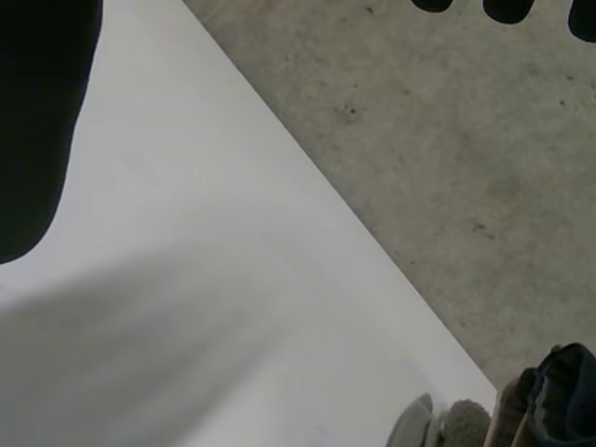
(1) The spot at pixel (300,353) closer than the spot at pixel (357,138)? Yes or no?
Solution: yes
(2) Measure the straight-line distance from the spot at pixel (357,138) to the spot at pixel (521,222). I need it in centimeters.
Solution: 21.4 cm
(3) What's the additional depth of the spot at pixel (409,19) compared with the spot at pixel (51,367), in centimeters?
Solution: 40.5 cm
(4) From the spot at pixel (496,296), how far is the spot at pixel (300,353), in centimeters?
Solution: 36.4 cm
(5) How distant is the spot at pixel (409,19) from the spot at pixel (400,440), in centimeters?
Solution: 45.9 cm
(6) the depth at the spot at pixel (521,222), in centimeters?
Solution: 64.0 cm
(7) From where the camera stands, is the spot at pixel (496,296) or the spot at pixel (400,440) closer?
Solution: the spot at pixel (400,440)
